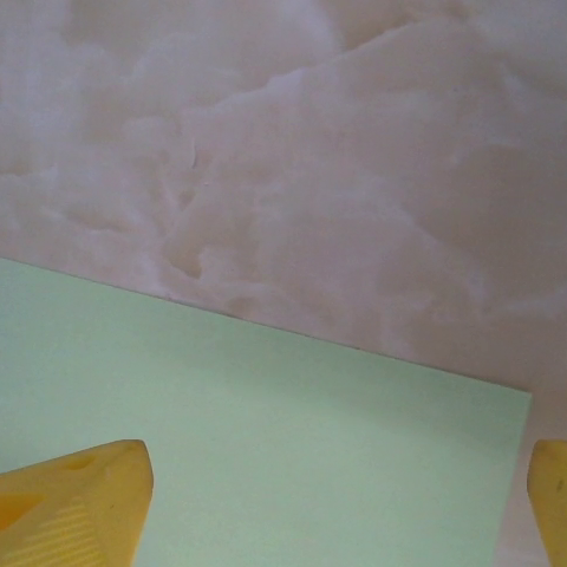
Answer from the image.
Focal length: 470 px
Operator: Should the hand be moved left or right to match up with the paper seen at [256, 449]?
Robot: left
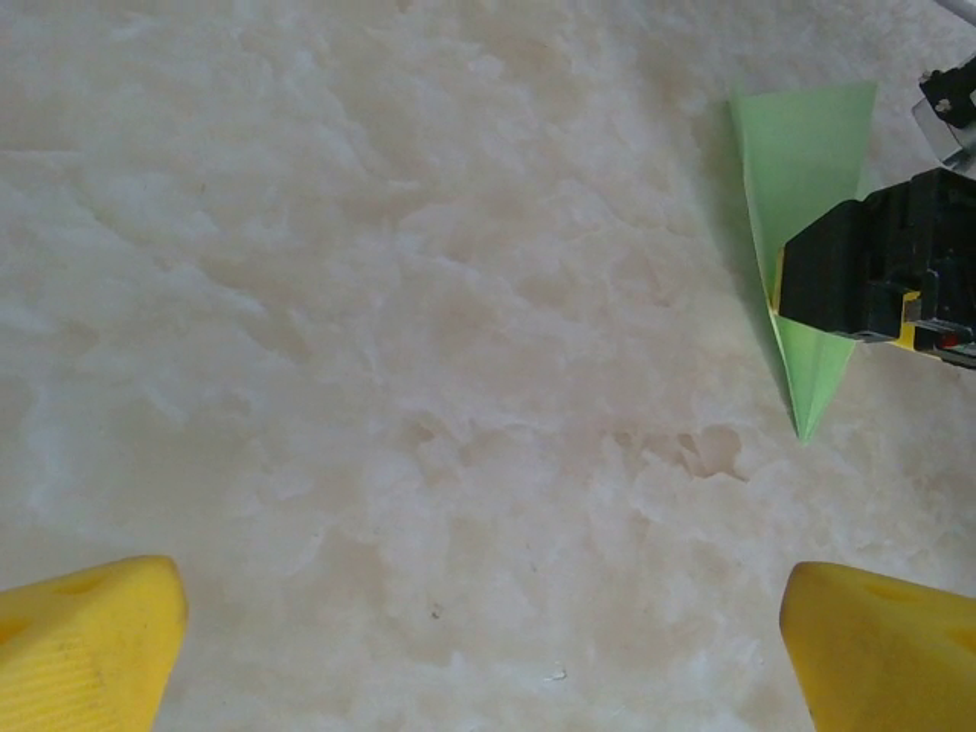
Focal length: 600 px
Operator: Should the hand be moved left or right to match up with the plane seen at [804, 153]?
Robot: right
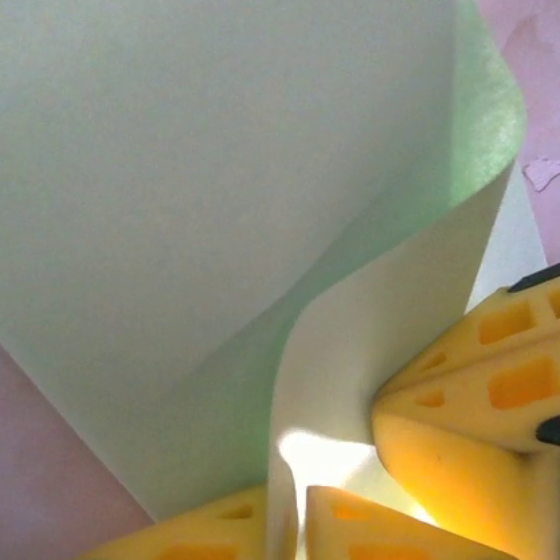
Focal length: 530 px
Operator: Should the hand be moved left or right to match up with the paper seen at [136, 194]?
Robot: left
